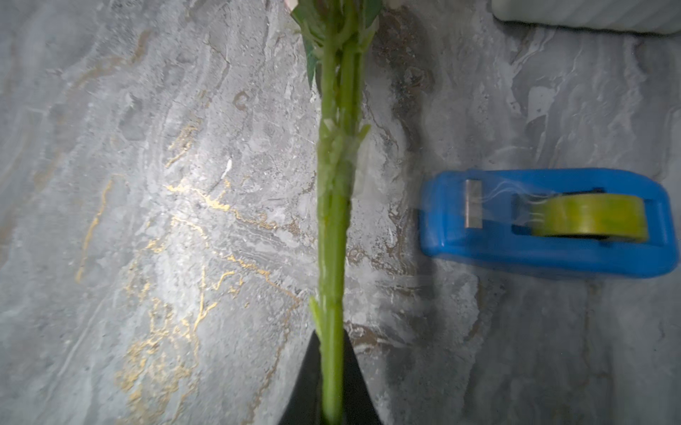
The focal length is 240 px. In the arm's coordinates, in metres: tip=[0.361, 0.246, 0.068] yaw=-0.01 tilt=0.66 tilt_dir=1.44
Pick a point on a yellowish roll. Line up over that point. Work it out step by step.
Yellowish roll: at (608, 216)
Spot straight below the gripper: (322, 311)
Gap right in the image ≈ 0.133 m
Gap up in the image ≈ 0.050 m
Image right, in the arm's axes = (cos(yaw), sin(yaw)) = (cos(-0.01), sin(-0.01)) = (1.000, -0.010)
Image up, in the arm's axes = (-sin(yaw), cos(yaw)) = (0.010, 1.000)
Move = gap right · image right + gap up · image up = 0.133 · (1.000, -0.010) + 0.050 · (0.010, 1.000) = (0.134, 0.049) m
Target = tip + move = (0.361, 0.246) + (0.134, 0.049) = (0.495, 0.295) m
Distance to move = √(0.134² + 0.049²) = 0.143 m
Lined up already (within 0.02 m)? 0.143 ≥ 0.02, so no
